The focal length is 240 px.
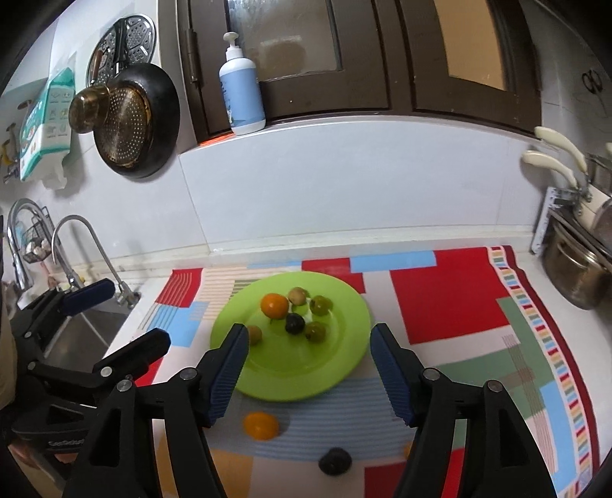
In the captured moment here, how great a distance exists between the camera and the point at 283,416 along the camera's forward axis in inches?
8.60

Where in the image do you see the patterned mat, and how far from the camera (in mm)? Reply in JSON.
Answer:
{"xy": [451, 307], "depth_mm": 303}

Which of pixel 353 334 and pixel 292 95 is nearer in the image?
pixel 353 334

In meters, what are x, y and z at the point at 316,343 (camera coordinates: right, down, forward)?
(0.010, 0.101, 0.290)

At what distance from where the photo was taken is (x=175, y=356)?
29.7cm

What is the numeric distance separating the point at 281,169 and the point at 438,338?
1.100 feet

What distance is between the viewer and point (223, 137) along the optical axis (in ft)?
1.133

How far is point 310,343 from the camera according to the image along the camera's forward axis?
0.957 feet

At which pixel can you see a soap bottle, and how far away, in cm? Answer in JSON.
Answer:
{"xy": [242, 88], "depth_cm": 27.4}

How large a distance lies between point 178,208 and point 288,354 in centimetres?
33.5

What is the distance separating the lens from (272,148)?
1.069 ft

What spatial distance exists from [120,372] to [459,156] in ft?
1.529

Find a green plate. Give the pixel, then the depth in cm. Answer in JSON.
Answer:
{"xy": [344, 360], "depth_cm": 25.2}

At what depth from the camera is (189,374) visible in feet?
0.238

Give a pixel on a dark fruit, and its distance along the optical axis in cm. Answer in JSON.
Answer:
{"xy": [335, 461], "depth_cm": 15.4}

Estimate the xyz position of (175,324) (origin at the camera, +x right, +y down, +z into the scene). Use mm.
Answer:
(-231, 105, 350)

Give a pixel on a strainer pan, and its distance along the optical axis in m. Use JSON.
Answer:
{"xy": [134, 123], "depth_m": 0.250}

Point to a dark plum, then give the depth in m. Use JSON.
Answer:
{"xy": [295, 323], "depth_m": 0.297}

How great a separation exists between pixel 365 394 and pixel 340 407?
3.2cm

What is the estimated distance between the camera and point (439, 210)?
14.32 inches

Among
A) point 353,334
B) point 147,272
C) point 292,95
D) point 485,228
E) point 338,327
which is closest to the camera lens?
point 353,334

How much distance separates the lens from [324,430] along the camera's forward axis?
200mm

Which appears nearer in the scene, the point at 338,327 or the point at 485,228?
the point at 338,327
